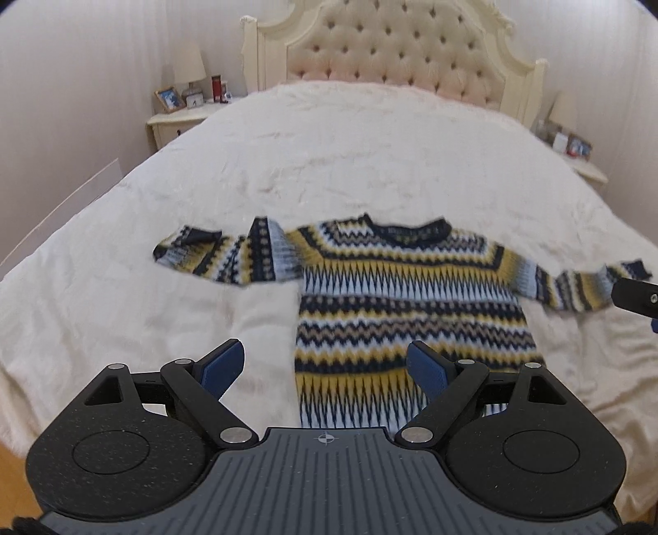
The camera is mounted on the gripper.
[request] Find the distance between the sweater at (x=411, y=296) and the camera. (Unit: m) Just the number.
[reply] 0.453
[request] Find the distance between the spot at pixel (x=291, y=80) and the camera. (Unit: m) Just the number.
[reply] 1.447
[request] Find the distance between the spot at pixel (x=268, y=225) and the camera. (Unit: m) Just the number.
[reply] 0.500
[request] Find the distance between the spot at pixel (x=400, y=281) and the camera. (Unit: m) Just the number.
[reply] 0.473
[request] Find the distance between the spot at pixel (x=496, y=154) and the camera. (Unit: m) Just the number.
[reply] 0.954
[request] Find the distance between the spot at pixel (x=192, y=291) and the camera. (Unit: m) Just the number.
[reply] 0.439
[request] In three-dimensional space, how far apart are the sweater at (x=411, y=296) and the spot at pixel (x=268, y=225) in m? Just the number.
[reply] 0.255
